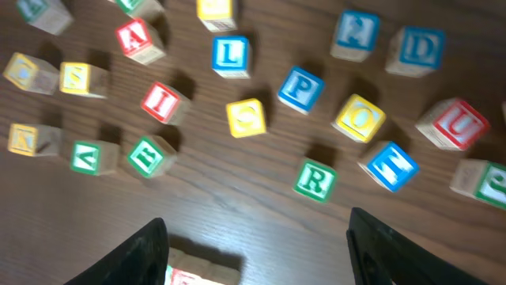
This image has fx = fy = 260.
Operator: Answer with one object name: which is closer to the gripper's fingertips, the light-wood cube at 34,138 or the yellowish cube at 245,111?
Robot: The yellowish cube
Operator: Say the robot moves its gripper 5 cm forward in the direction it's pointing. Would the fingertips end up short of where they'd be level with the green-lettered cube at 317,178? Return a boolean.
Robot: True
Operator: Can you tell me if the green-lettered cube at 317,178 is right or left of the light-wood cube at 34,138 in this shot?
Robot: Right
